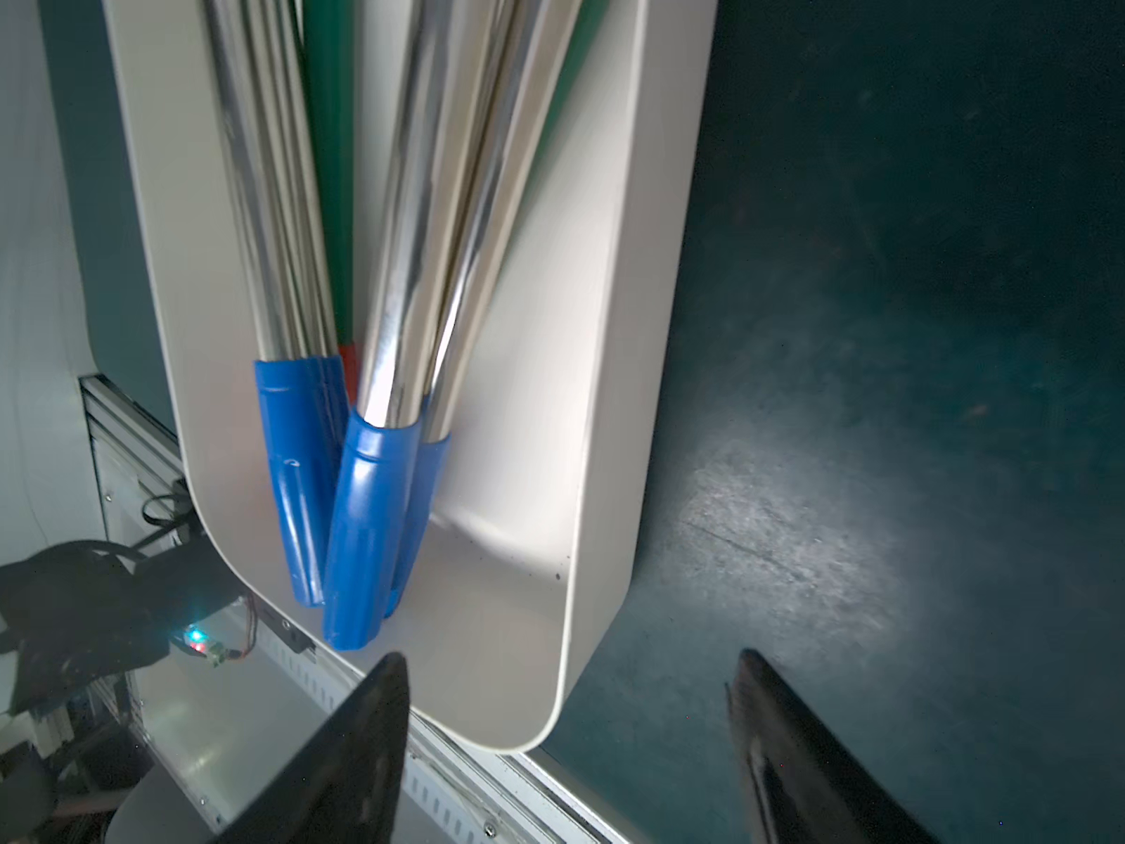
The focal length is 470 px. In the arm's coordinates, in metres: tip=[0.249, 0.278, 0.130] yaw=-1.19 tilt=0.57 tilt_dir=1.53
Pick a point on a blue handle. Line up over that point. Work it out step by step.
Blue handle: pixel (381, 449)
Spot straight below the gripper: (711, 481)
Gap right in the picture ~ -0.109 m
Gap up in the picture ~ 0.015 m
Picture right, in the arm's axes = (cos(yaw), sin(yaw)) = (cos(-1.19), sin(-1.19)) = (0.372, -0.928)
Picture up, in the arm's axes = (-sin(yaw), cos(yaw)) = (0.928, 0.372)
Move = gap right * picture right + gap up * picture up = -0.109 * (0.372, -0.928) + 0.015 * (0.928, 0.372) = (-0.027, 0.107) m
New position = tip + move = (0.249, 0.278) + (-0.027, 0.107) = (0.222, 0.385) m
Distance to move = sqrt((-0.027)**2 + 0.107**2) = 0.110 m
Lined up already (within 0.02 m)? 0.110 >= 0.02, so no
